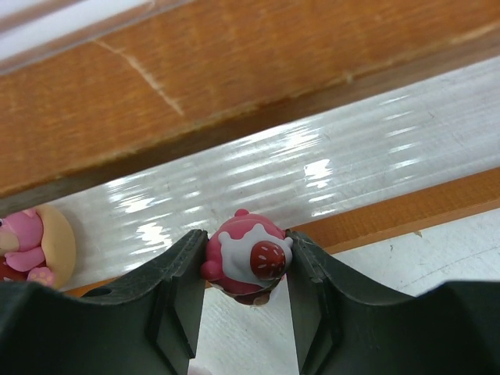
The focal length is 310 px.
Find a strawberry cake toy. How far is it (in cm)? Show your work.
Location: (248, 251)
Endpoints: (224, 292), (271, 220)
Span in pixels = √((271 - 224)² + (292 - 220)²) = 86 px
Real span ≈ 3.4 cm
Depth = focal length × real span / span in pixels = 310 × 3.4 / 86 = 12.3 cm
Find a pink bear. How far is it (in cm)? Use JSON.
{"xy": [21, 230], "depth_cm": 17.6}
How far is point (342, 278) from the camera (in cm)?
8.8
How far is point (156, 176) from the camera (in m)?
0.204
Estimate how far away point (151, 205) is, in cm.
20.2
